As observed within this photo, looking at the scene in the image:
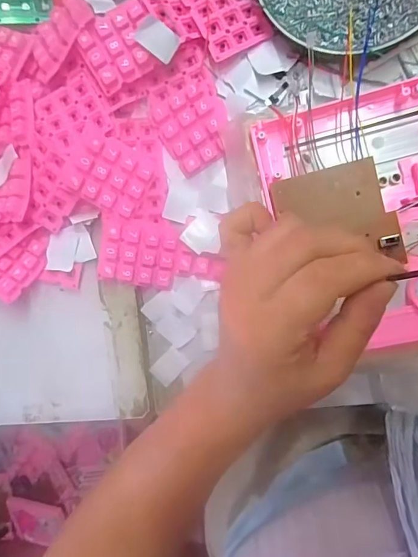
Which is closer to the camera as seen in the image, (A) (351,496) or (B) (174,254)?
(A) (351,496)

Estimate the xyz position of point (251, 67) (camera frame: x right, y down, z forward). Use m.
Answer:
(0.032, -0.158, 0.317)

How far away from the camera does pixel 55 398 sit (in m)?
0.354

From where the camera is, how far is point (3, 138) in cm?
31.7

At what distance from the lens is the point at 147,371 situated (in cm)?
34.3

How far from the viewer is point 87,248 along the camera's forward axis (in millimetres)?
332

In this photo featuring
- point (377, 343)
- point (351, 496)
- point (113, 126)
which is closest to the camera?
point (351, 496)

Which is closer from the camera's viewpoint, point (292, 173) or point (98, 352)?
point (292, 173)

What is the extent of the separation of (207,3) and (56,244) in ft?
0.697

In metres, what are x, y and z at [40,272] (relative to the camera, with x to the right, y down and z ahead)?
(-0.134, -0.005, 0.339)

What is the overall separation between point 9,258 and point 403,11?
13.19 inches

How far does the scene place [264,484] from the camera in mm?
387

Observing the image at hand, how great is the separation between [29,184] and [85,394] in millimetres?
171

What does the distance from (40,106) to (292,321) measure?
0.256 metres

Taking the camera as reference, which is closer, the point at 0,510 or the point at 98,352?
the point at 98,352

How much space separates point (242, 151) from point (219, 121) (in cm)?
3.8

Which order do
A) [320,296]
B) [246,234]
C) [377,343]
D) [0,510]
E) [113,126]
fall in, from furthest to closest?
[0,510] > [113,126] > [377,343] > [246,234] > [320,296]

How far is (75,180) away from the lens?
302 millimetres

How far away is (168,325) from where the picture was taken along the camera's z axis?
1.132ft

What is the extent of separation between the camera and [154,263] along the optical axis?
332mm

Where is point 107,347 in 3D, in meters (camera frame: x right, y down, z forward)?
(-0.082, 0.056, 0.345)

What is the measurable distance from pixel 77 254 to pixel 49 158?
0.243ft

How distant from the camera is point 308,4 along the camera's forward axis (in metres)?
0.307
